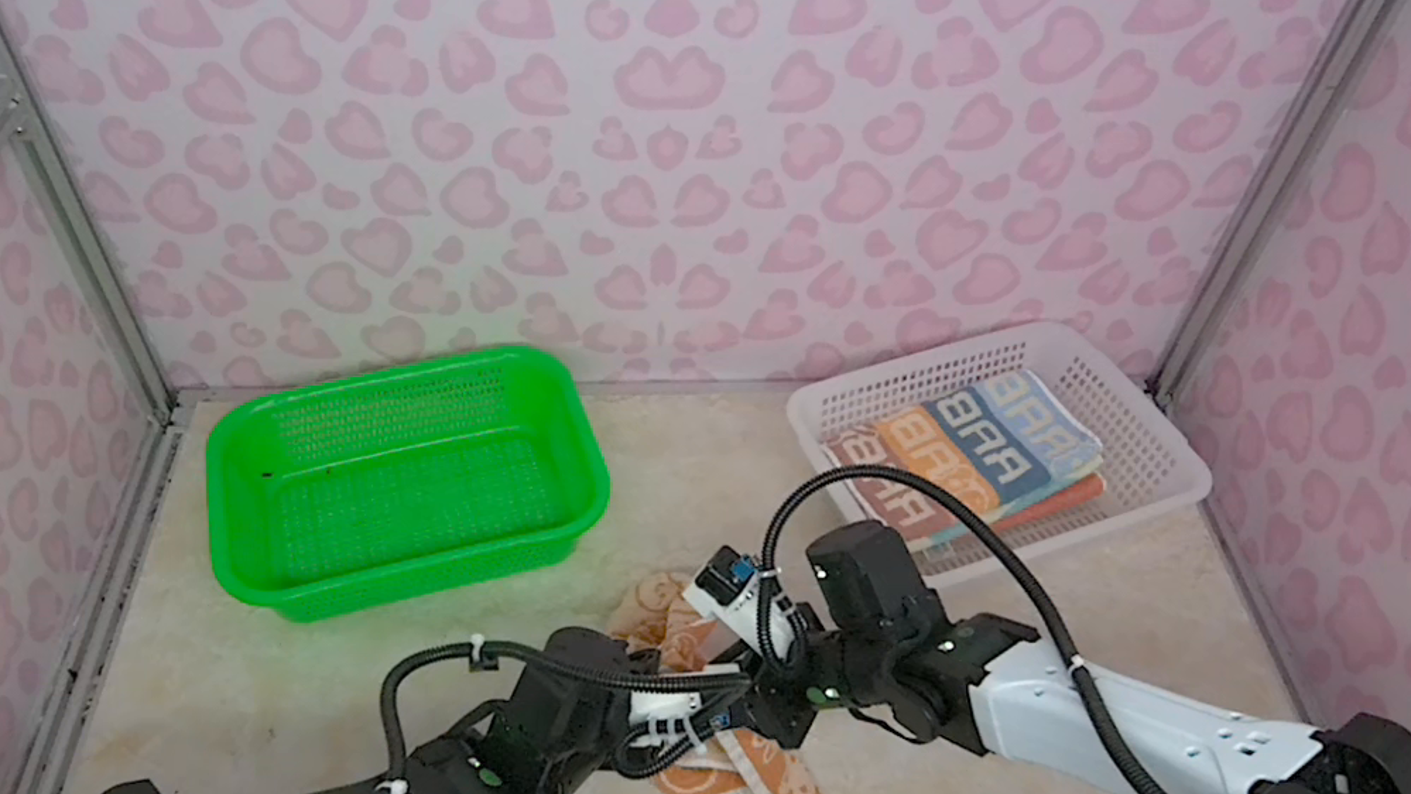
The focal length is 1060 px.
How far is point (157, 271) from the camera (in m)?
1.137
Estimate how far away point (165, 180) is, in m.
1.051
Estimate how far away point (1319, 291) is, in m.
1.021
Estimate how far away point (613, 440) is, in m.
1.193
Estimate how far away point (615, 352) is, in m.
1.234
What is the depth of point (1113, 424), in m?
1.094
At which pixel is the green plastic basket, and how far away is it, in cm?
(326, 498), 113.6 cm
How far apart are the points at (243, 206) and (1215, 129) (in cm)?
96.0
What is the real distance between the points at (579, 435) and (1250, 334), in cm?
72.3
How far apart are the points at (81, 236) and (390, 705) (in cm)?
69.5
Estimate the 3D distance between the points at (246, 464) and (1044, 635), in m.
0.793
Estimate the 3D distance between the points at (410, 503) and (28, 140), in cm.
49.4
